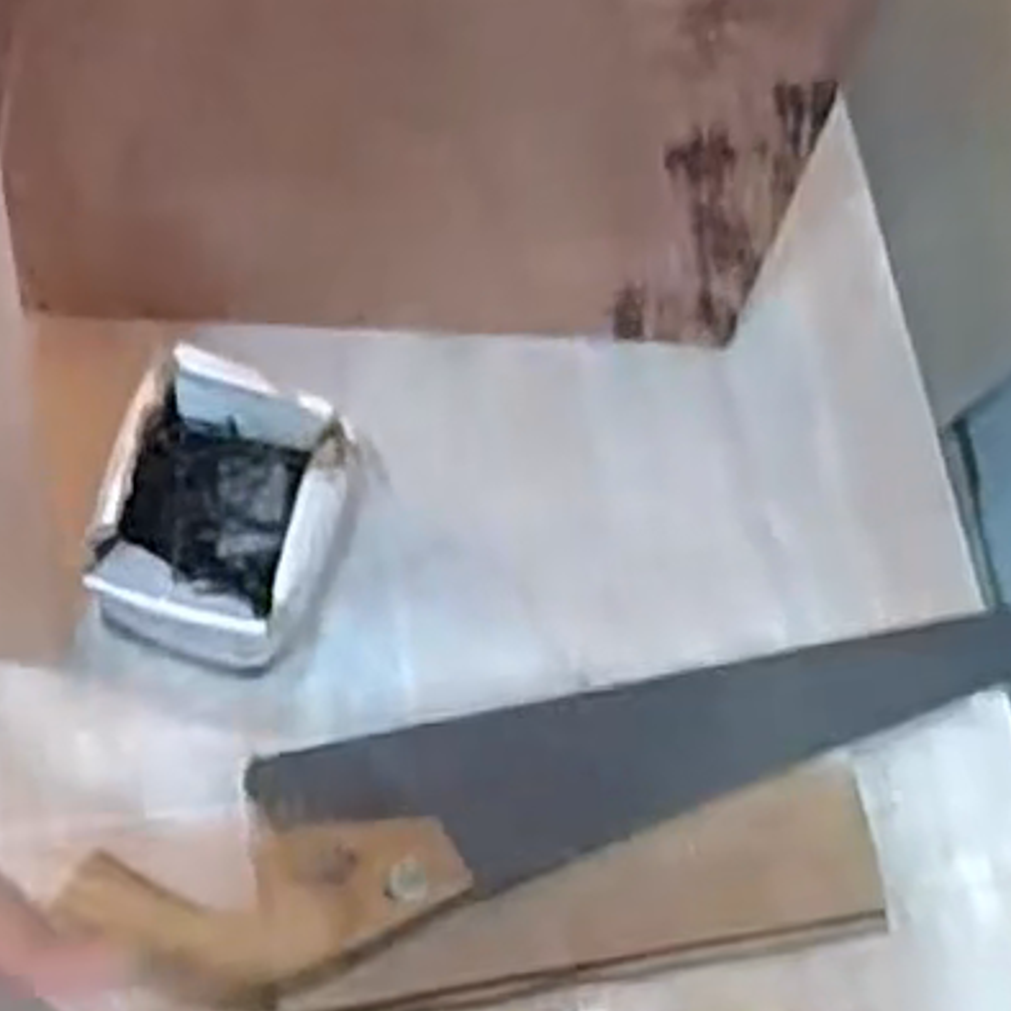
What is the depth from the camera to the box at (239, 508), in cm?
85.0
